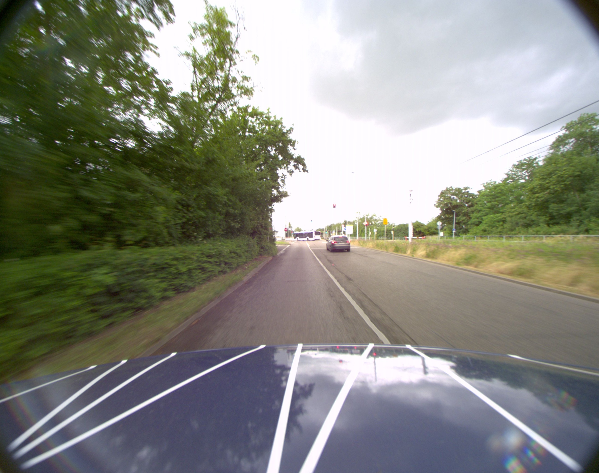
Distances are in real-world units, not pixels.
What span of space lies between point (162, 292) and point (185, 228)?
2.86m

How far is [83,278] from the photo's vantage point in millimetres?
3062

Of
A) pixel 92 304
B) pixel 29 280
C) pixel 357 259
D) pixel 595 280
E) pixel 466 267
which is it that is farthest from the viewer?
pixel 357 259

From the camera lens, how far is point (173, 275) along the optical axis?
4.89m

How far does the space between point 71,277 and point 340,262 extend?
1132 cm

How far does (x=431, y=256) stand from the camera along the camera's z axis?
1129cm

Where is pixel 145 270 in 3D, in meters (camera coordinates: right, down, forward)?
(-2.85, 0.59, 3.88)

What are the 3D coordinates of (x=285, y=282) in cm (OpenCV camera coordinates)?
(-57, 159, 762)

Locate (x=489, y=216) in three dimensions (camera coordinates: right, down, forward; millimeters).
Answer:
(30345, -3652, 33831)

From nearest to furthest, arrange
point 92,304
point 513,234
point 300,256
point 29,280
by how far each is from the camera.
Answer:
point 29,280, point 92,304, point 300,256, point 513,234

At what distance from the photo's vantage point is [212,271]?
6618mm

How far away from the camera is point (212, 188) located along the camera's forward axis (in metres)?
7.31

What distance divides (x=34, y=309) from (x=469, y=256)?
12.1 meters

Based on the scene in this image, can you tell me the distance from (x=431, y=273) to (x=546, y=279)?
293 centimetres

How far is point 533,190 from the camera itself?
26.1 meters

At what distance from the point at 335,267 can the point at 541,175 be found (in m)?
32.6

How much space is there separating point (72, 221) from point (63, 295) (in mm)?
1497

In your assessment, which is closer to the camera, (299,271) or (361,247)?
(299,271)

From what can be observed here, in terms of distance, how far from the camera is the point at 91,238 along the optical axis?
4371 mm

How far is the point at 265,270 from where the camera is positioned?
418 inches

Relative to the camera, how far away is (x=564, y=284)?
531 centimetres

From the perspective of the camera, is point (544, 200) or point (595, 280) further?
point (544, 200)

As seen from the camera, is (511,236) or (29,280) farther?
(511,236)
